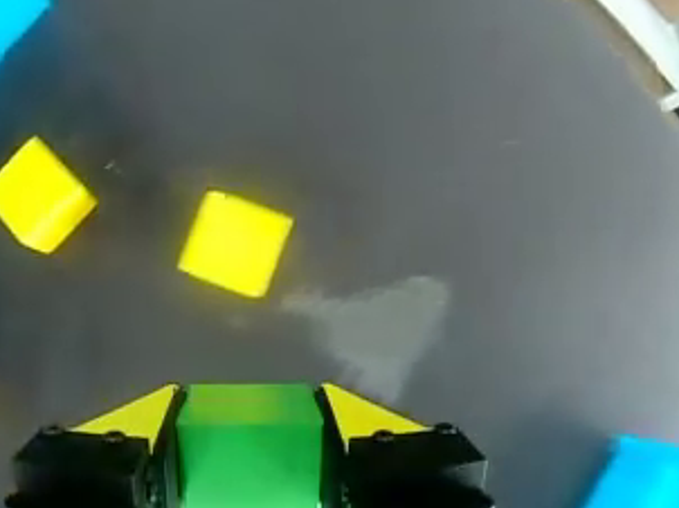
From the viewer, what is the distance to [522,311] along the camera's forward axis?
219mm

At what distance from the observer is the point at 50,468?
57 mm

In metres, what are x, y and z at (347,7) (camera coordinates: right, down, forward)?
(0.007, -0.121, 0.213)

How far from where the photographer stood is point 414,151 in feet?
0.698

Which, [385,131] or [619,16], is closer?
[385,131]

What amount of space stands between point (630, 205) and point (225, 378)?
9.46 inches

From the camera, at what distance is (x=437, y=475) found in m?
0.072

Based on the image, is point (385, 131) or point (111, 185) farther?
point (385, 131)

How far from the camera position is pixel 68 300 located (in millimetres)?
172

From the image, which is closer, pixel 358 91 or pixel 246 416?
pixel 246 416

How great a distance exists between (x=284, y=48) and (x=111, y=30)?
3.27 inches

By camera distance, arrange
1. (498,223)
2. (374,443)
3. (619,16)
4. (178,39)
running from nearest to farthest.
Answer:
(374,443) → (178,39) → (498,223) → (619,16)

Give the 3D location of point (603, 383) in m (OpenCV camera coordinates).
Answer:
(0.149, 0.073, 0.229)

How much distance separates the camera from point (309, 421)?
0.093 m

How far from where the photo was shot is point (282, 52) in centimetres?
20.3

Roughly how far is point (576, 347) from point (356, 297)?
0.412 ft

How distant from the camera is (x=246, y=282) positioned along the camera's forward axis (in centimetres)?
16.4

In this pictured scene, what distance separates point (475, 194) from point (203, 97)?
0.132 meters

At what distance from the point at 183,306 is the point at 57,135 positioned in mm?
94

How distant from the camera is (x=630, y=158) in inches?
9.79

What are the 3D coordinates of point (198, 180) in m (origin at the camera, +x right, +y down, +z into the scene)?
(-0.058, -0.030, 0.189)

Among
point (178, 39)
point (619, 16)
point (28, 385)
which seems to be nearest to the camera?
point (28, 385)

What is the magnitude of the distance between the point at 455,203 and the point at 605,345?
12.2 centimetres
